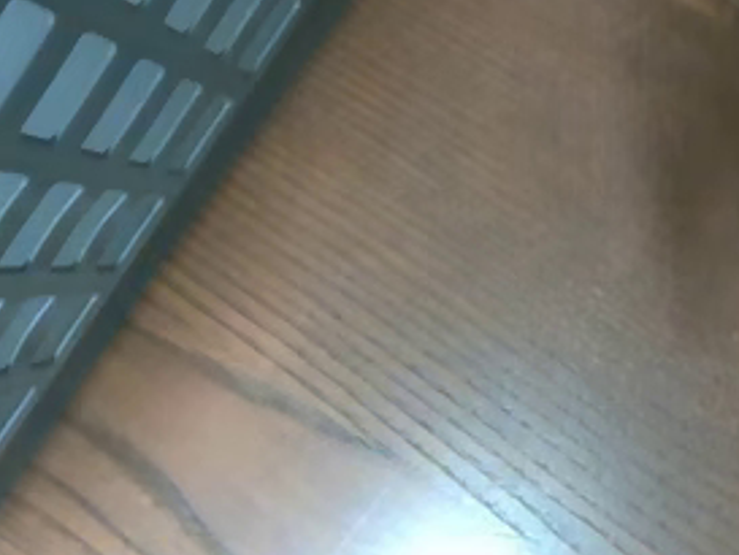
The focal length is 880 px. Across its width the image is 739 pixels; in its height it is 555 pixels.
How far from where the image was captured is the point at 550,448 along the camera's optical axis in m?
0.290

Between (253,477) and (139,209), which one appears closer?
(139,209)

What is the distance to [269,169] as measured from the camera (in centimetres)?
33.0

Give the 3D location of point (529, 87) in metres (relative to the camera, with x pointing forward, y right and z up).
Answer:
(0.302, 0.055, 0.065)

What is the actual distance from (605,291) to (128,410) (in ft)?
0.592

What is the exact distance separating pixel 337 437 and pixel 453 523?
51mm

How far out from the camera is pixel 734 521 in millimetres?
269

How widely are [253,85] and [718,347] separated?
17.3 centimetres

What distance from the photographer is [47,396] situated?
32.8cm

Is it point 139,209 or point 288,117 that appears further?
point 288,117

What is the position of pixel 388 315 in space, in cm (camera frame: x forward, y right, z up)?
(31.2, 0.8, -1.4)

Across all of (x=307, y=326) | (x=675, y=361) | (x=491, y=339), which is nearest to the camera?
(x=675, y=361)

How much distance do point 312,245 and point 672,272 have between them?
0.416 feet

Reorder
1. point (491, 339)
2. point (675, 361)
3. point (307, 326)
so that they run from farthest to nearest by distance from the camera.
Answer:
point (307, 326) > point (491, 339) > point (675, 361)

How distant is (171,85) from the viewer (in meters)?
0.251

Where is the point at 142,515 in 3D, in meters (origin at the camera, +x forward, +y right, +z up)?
(0.337, -0.082, -0.088)

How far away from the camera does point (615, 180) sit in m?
0.290

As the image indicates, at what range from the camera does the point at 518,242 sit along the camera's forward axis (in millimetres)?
299

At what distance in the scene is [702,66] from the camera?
283 mm

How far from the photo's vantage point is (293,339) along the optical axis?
32.2 cm

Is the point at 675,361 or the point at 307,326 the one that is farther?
the point at 307,326

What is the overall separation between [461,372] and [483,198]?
0.060 m

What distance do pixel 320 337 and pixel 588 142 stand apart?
0.116 m
